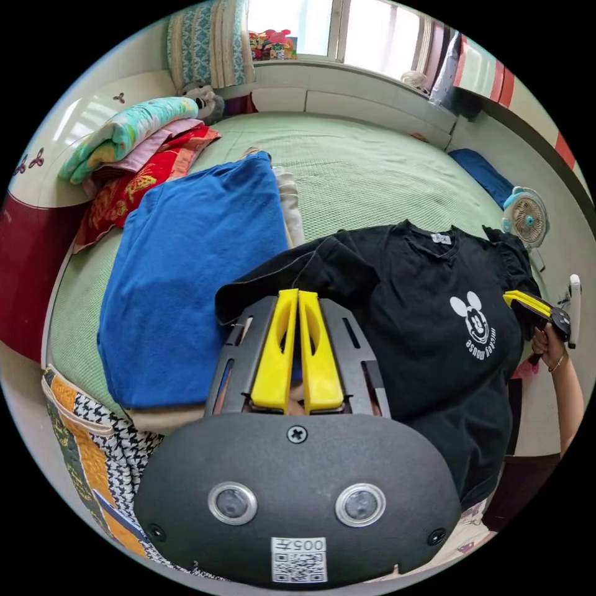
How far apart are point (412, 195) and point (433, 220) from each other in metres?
0.09

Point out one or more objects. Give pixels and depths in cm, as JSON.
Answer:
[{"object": "folded blue garment", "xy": [186, 267], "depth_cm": 15.6}]

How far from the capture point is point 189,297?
151 millimetres

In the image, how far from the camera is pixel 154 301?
0.13 meters

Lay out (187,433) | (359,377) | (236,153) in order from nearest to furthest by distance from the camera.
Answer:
(187,433)
(359,377)
(236,153)

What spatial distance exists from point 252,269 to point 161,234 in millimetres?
123

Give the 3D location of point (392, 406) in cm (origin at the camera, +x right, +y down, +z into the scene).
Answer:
(13.4, 15.3, 20.6)

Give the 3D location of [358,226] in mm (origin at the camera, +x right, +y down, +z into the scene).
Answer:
(109, -142, 299)

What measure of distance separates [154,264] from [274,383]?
17.6 cm

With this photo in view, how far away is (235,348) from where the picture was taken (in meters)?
0.08

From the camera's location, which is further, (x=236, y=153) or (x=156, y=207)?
(x=236, y=153)

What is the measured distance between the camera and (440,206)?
36.9 centimetres

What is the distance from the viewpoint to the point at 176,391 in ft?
0.41

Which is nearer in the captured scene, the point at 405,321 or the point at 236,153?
the point at 405,321

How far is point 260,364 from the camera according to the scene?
0.246 ft

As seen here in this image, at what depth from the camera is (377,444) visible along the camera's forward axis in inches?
1.68

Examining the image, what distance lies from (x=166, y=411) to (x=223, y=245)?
0.19m

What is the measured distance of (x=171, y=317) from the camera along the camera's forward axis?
139 mm
